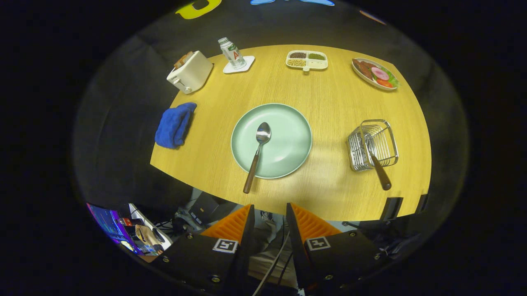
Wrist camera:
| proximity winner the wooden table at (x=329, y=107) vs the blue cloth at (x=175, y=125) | wooden table |
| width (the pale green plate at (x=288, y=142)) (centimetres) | 20.9 |
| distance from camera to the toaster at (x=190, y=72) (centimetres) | 39.5 |
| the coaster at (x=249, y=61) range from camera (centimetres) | 47.0 |
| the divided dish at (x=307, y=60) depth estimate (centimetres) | 38.4 |
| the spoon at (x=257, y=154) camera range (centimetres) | 32.6 |
